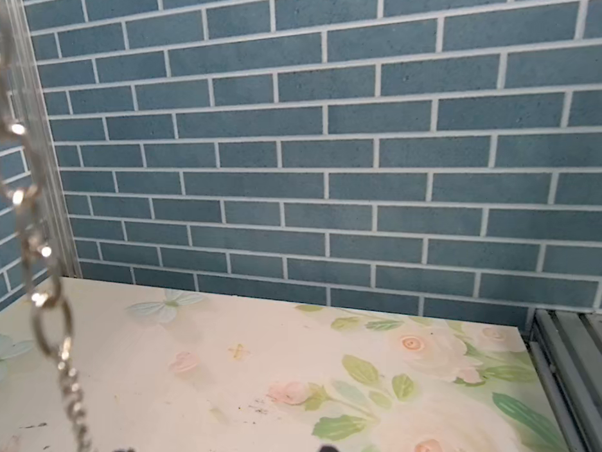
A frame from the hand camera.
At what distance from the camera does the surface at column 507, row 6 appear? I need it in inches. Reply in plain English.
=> The camera sees the surface at column 507, row 6 at a depth of 19.1 in.
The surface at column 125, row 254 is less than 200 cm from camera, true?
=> Yes
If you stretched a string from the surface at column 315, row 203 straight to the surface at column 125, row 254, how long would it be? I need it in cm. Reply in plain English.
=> The actual distance between the surface at column 315, row 203 and the surface at column 125, row 254 is close to 34.3 cm.
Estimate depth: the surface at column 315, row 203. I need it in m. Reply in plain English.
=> The distance from the camera to the surface at column 315, row 203 is 0.605 m.
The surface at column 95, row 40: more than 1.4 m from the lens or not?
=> No
